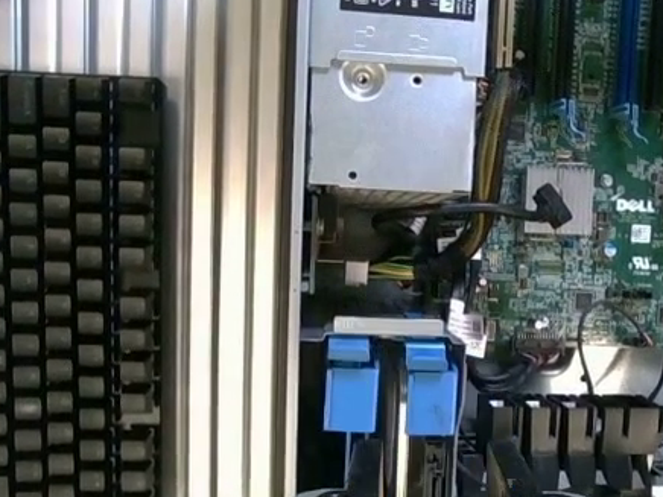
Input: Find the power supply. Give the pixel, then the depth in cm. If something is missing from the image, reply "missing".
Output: column 394, row 70, 23 centimetres
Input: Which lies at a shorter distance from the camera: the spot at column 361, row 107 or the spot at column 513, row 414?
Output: The spot at column 361, row 107
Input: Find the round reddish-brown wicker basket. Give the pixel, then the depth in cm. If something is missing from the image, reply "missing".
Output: missing
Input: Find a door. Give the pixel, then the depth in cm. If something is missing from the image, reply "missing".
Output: missing
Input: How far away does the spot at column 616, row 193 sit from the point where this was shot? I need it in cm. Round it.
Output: 38 centimetres
